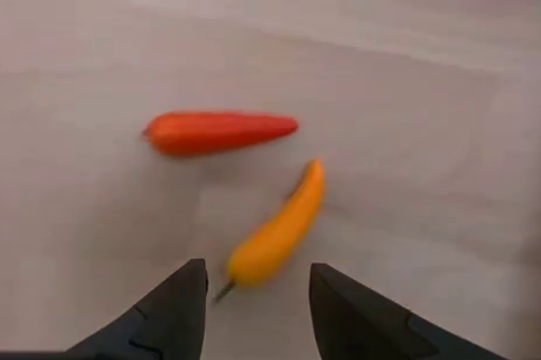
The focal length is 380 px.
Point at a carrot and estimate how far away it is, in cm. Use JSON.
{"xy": [184, 132], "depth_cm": 12.9}
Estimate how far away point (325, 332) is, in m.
0.093
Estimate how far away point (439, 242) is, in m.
0.147
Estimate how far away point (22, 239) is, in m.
0.140
